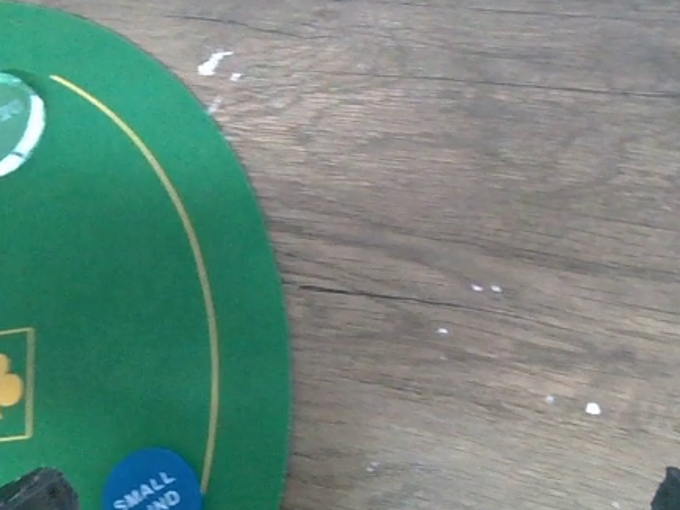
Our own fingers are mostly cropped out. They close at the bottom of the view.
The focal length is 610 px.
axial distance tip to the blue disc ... 137 millimetres
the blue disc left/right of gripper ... left
